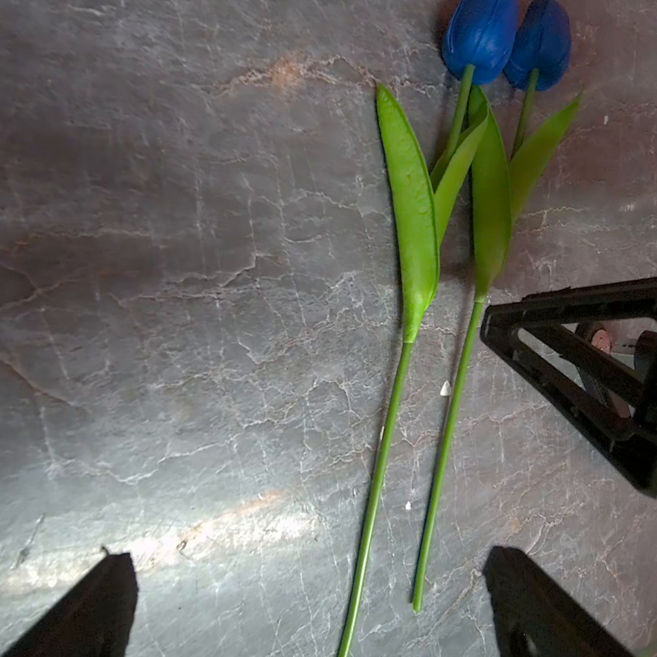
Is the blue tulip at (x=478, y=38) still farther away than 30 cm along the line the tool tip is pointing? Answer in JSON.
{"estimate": false}

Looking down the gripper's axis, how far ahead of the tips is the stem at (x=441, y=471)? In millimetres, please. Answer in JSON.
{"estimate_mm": 115}

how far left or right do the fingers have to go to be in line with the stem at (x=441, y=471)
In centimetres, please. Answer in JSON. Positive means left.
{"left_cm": -7.2}

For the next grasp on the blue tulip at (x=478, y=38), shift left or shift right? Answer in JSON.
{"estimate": "right"}

